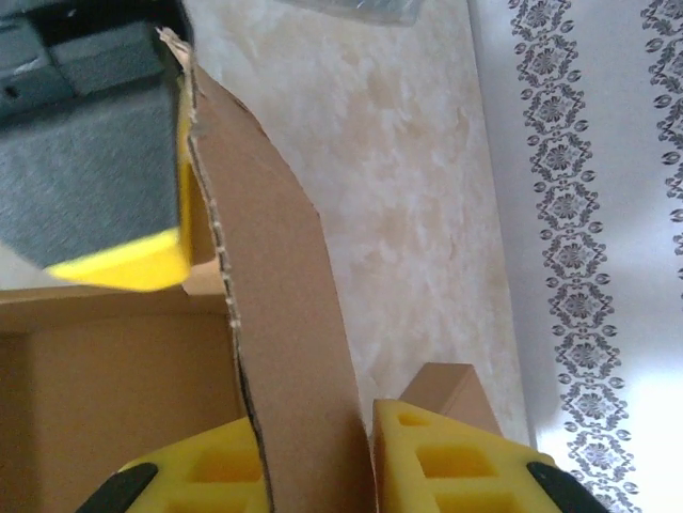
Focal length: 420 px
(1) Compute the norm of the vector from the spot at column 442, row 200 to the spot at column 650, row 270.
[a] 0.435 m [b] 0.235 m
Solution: b
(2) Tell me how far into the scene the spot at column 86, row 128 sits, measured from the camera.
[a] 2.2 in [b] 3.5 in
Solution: b
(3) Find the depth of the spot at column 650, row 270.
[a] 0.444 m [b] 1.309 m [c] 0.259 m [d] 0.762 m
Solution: a
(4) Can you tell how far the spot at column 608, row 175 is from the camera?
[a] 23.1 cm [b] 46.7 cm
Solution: b
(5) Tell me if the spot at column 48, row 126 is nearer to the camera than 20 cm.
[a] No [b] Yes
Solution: b
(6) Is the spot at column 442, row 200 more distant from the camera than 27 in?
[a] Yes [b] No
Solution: b
